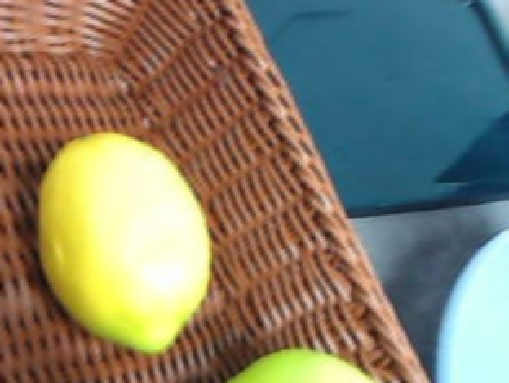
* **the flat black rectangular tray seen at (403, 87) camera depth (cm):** 50
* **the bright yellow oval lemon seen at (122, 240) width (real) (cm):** 6
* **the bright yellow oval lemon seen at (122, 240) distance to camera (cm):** 27
